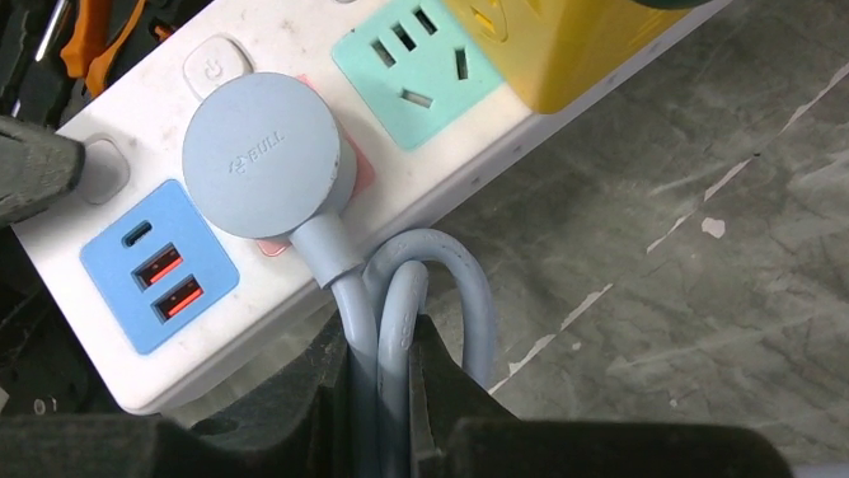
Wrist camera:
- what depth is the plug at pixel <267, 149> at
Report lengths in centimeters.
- 11.4 centimeters
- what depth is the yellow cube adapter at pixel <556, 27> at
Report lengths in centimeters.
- 9.0 centimeters
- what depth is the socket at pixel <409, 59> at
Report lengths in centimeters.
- 13.1 centimeters
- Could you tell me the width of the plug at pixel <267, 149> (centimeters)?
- 3.7 centimeters
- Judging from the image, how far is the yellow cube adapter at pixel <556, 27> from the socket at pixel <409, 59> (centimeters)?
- 4.9 centimeters
